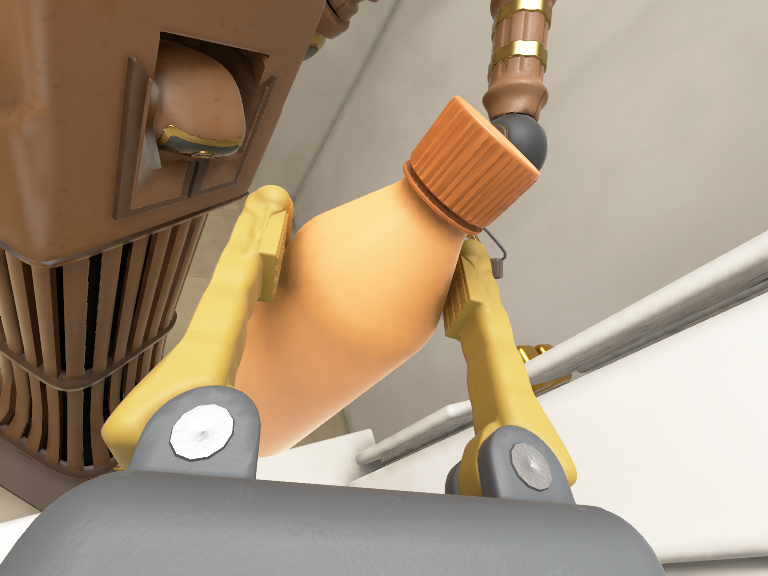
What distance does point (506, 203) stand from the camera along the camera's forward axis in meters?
0.09

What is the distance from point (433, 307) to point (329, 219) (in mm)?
51

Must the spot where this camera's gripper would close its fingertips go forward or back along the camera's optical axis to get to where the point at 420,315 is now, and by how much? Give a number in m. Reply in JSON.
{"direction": "back", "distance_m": 0.025}

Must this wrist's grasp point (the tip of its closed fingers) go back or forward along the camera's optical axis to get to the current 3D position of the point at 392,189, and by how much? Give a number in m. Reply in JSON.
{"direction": "back", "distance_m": 0.029}

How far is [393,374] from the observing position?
1.36m

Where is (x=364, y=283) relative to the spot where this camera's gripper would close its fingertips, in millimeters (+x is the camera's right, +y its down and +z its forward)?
(-1, 18, -34)

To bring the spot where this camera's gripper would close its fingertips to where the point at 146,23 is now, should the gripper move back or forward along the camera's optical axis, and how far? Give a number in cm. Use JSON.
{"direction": "forward", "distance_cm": 9.7}

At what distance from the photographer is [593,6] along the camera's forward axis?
0.89 meters

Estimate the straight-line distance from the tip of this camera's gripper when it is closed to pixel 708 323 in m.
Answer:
0.27

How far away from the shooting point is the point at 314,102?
6.132ft

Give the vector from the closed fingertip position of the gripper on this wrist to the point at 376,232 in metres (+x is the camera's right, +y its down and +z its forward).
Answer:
(0.003, 0.001, -0.034)

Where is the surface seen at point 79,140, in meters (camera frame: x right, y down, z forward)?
(-0.252, -0.122, 0.251)

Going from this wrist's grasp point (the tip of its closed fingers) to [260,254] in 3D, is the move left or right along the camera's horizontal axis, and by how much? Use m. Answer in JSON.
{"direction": "left", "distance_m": 0.032}

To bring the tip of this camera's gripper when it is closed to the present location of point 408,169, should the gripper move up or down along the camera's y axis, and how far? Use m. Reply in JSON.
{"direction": "up", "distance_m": 0.019}

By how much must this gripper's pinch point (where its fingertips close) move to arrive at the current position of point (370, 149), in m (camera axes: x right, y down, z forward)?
(-0.069, -0.745, 1.540)

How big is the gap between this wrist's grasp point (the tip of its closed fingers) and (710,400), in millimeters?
270

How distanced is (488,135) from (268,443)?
7.02 inches

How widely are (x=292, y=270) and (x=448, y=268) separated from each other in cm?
5.6

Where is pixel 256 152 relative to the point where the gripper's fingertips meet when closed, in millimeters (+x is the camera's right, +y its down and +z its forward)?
(-199, -198, 353)

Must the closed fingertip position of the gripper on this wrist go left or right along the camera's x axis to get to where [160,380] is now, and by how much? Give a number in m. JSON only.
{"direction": "left", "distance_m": 0.037}
